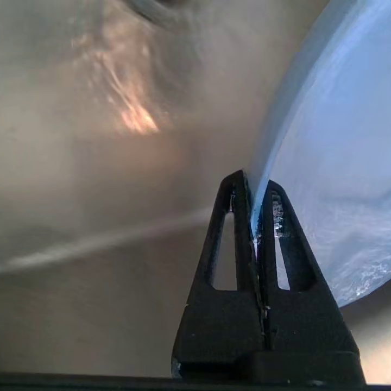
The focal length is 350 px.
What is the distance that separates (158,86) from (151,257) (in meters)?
0.172

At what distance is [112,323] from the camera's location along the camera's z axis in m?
0.321

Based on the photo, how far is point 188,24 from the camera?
0.326 metres

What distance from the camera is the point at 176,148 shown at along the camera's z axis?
37.2 centimetres

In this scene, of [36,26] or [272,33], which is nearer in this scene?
[36,26]

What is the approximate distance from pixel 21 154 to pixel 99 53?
0.111m

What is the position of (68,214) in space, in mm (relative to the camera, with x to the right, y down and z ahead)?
(-126, 19, 356)

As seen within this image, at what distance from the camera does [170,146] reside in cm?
36.9

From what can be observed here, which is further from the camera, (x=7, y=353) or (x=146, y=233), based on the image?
(x=146, y=233)

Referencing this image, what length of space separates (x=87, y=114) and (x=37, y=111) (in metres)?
0.040

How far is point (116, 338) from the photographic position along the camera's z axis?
0.312m

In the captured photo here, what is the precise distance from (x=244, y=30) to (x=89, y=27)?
149 millimetres

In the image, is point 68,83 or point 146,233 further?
point 146,233

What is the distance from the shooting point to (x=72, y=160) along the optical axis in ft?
1.102

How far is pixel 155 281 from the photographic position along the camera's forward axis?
35.3 cm

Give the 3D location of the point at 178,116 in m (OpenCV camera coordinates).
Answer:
(-0.016, -0.080, 0.359)

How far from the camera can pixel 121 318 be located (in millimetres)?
326

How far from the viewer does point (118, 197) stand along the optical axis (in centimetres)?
36.9

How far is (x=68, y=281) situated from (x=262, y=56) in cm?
30.4

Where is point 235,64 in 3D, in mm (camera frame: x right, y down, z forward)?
(41, -134, 360)

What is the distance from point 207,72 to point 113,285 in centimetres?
23.1
